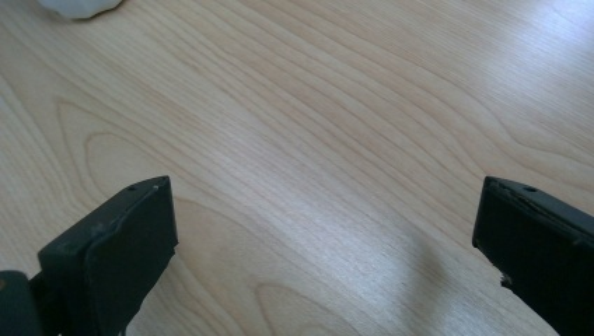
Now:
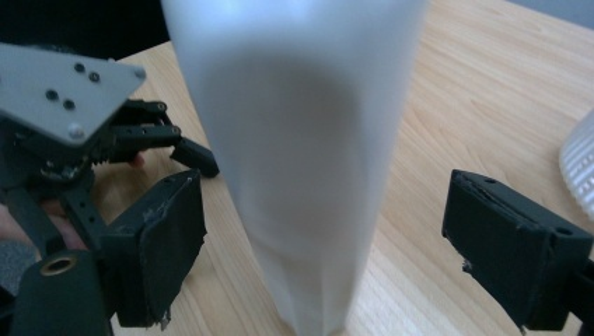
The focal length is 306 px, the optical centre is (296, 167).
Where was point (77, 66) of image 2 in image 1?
moved
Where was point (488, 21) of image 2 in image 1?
out of view
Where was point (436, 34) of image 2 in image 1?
out of view
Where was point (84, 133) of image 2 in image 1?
out of view
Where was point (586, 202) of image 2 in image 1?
out of view
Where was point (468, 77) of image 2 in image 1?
out of view
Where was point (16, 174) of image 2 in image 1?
out of view
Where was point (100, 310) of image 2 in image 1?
on the gripper
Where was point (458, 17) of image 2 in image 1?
out of view
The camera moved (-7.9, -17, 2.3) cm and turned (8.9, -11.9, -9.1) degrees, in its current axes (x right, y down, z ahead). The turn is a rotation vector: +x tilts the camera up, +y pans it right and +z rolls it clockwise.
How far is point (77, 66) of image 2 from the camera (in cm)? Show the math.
In image 1: it moved, so can't triangulate
Estimated depth ≈ 14.3 cm
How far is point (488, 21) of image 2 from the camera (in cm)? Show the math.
In image 1: out of view, so can't triangulate
Estimated depth ≈ 38.4 cm
